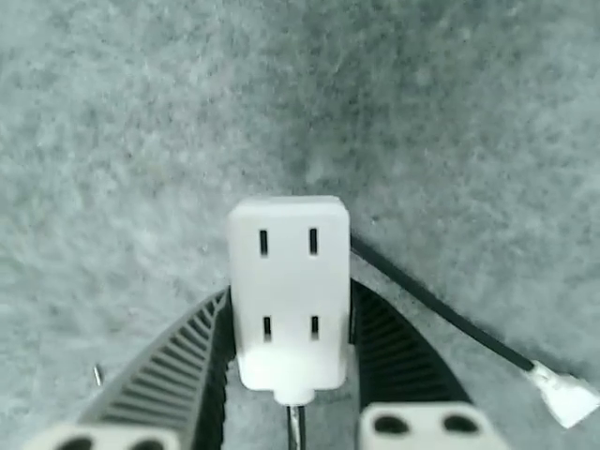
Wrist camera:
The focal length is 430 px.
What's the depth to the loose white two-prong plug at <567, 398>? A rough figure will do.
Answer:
It's roughly 19 centimeters from the lens.
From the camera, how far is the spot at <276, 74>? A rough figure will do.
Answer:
Roughly 14 centimeters.
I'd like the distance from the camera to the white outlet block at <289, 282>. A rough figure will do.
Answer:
12 centimeters or so.
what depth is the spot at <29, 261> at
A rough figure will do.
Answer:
Estimated at 18 centimeters.
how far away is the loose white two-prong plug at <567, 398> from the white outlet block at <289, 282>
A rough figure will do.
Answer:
About 16 centimeters apart.
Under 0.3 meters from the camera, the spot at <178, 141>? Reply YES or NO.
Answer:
YES
